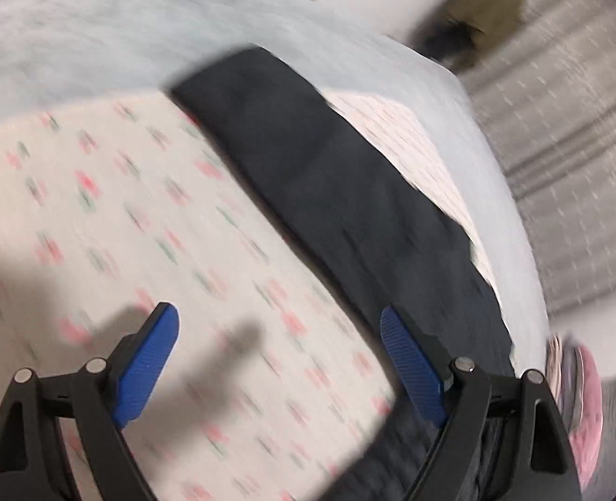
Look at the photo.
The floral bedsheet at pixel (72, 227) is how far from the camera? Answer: 104 mm
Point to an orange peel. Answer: No orange peel in view
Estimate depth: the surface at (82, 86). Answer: 115 mm
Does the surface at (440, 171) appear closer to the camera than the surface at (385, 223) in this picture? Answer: No
